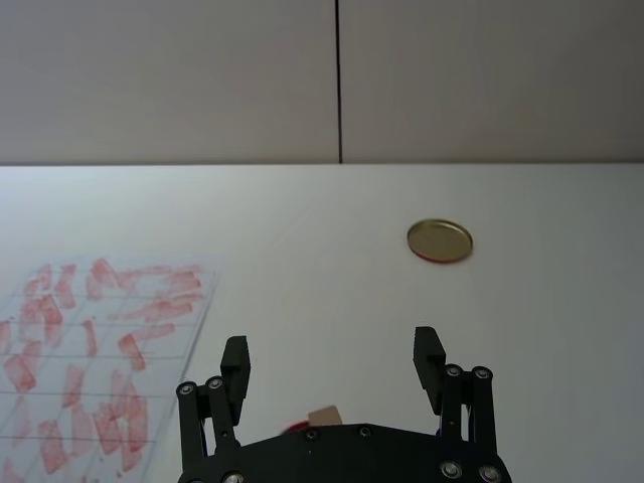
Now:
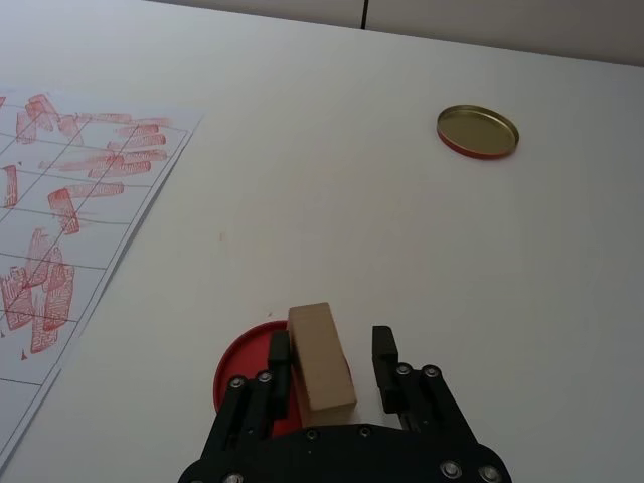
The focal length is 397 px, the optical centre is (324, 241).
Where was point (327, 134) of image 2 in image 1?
[323, 260]
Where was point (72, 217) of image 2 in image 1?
[139, 357]
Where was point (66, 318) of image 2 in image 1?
[146, 440]
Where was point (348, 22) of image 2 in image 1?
[328, 159]
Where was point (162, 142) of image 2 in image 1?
[198, 285]
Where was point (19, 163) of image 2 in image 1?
[93, 318]
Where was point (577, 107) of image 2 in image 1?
[517, 206]
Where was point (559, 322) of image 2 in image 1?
[521, 392]
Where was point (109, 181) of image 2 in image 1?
[162, 323]
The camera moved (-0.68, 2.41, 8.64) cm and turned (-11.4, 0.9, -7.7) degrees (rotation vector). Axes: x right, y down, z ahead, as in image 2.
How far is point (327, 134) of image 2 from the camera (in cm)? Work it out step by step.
Match in image 1: (323, 260)
Lens distortion: small
Corrected for the turn = (323, 260) rotated by (11.4, -0.9, 7.7) degrees = (320, 180)
Parallax in y = 180 - 134 = 46 px
Pixels from centre = 180 - 241 = -61 px
Depth = (focal length × move down - pixels from centre × move ahead) / parallax = (397 × 2.41 - (-61) × 8.64) / 46 = (956.77 - (-527.04)) / 46 = 1483.81 / 46 = 32.3 cm
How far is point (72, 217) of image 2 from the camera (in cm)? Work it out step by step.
Match in image 1: (139, 357)
Lens distortion: small
Corrected for the turn = (139, 357) rotated by (11.4, -0.9, 7.7) degrees = (129, 250)
Parallax in x = 129 - 72 = 57 px
Pixels from centre = 129 - 324 = -195 px
Depth = (focal length × move right - pixels from centre × move ahead) / parallax = (397 × (-0.68) - (-195) × 8.64) / 57 = (-269.96 - (-1684.8)) / 57 = 1414.84 / 57 = 24.8 cm
